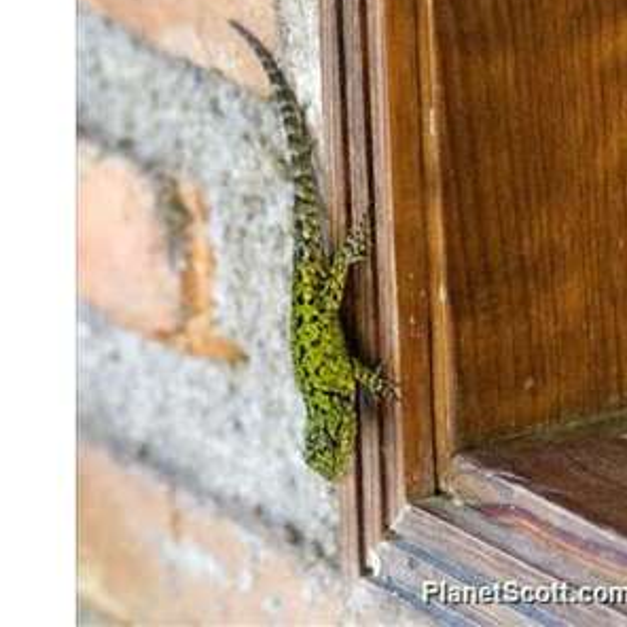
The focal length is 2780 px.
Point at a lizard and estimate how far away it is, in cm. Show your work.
Location: (318, 297)
Edge pixels: (242, 26), (344, 471)
Size in the image = √((344 - 242)² + (471 - 26)²) = 457 px
Actual size ≈ 16.0 cm
Distance = focal length × actual size / size in the image = 2780 × 16.0 / 457 = 97.3 cm
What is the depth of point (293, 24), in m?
0.975
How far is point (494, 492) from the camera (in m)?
0.943
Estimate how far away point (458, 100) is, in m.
0.941
